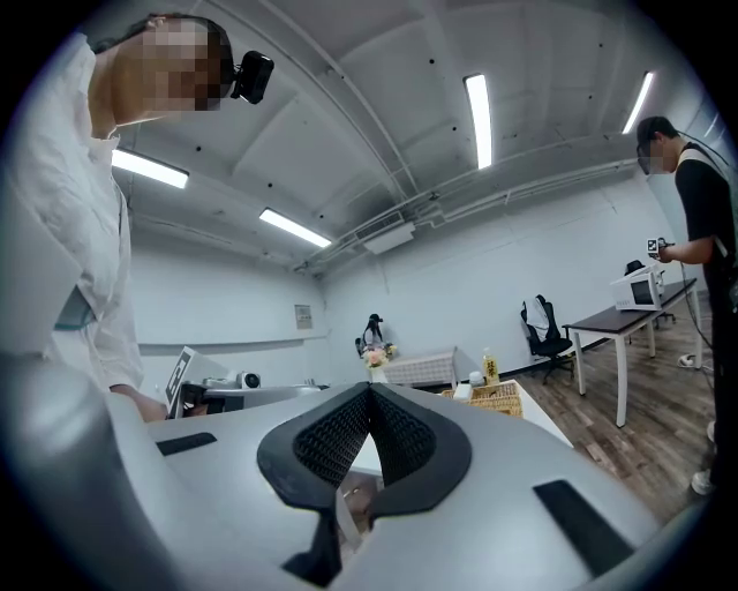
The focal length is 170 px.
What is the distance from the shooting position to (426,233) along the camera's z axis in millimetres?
3217

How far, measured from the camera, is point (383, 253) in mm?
3627

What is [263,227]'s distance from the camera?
2.597 metres

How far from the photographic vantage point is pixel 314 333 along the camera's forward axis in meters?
3.710

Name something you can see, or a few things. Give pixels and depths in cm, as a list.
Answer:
- wicker box (499, 401): 44.5 cm

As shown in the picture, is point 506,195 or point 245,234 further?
point 245,234

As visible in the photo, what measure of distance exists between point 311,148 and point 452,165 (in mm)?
2323

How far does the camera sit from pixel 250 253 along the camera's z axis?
8.987 ft

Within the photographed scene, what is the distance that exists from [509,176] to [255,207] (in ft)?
13.940

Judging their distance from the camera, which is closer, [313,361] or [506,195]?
[506,195]

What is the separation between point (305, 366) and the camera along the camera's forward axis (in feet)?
10.718

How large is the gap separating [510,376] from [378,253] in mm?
3233

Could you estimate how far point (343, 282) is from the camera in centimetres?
404.6

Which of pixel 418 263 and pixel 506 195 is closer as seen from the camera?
pixel 506 195

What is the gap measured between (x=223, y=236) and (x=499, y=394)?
347.8 cm

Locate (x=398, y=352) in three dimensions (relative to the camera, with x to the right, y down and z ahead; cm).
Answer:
(54.1, 103.8, 318.8)

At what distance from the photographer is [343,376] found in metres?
3.674

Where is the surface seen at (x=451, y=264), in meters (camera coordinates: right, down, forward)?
(1.464, -0.593, 2.921)
